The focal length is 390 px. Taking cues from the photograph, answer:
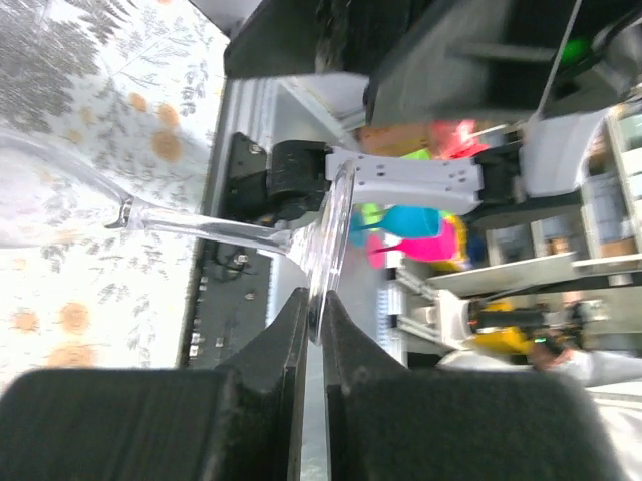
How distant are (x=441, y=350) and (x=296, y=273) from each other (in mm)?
667

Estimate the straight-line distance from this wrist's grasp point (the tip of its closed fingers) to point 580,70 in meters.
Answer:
0.234

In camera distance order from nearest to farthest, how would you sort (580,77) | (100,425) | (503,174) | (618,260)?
(100,425) → (580,77) → (503,174) → (618,260)

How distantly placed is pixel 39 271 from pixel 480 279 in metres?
3.968

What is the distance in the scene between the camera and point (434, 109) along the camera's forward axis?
13.7cm

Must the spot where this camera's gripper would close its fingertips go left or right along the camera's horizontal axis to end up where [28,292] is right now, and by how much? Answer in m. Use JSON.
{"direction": "left", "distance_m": 0.248}

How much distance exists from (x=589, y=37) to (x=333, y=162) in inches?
10.69

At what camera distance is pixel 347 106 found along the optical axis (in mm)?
812

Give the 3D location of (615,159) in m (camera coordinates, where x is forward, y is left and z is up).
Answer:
(3.399, -2.572, 0.756)

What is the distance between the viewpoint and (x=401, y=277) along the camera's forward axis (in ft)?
3.086

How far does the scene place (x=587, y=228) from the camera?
351.7 cm

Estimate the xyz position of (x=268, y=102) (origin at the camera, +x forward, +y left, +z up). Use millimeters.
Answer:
(648, 92, 238)

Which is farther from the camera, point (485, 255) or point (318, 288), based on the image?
point (485, 255)

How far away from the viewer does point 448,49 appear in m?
0.127

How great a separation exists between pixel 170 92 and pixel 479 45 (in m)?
0.447

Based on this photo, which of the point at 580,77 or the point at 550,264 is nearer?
the point at 580,77

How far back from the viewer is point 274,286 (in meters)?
0.585

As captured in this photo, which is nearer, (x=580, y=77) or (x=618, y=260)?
(x=580, y=77)

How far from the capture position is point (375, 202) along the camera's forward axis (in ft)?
1.603

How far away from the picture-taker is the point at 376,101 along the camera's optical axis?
120mm

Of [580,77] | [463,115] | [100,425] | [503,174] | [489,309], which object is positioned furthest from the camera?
[489,309]

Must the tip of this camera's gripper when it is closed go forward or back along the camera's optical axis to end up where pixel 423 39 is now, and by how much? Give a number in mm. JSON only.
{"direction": "back", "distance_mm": 29}

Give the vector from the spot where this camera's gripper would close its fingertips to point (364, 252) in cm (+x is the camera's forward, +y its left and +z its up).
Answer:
(68.8, -9.1, 0.5)

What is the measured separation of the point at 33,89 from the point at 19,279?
0.580 feet

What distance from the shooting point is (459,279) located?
3.964m

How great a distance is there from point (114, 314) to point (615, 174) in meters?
4.155

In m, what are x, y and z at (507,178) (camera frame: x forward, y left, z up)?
(0.477, -0.225, 0.082)
